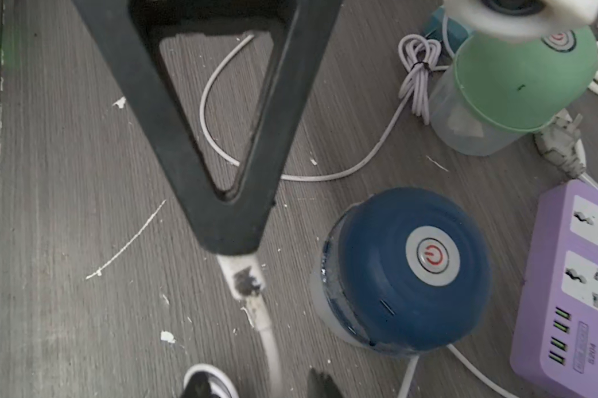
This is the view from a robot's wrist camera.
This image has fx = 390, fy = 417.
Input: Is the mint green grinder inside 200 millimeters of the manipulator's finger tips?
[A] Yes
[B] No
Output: B
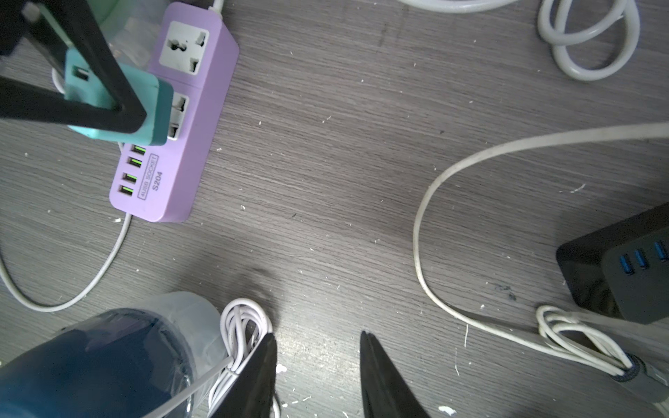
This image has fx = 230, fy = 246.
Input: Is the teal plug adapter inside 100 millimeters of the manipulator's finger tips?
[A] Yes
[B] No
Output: B
